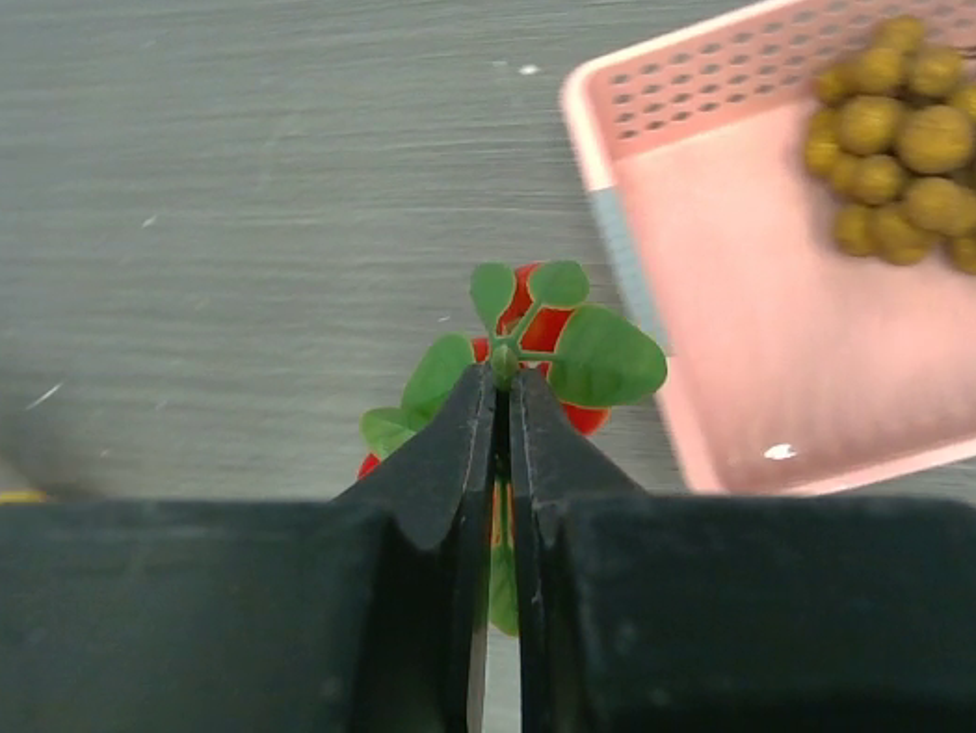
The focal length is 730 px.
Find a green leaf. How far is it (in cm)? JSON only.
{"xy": [606, 365], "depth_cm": 15.4}
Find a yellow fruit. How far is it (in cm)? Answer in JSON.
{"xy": [937, 136], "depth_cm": 28.9}
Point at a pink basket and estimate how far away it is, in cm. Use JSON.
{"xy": [830, 371], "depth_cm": 34.7}
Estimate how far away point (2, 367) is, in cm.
45.5
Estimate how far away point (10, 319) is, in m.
0.47
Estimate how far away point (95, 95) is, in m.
0.52
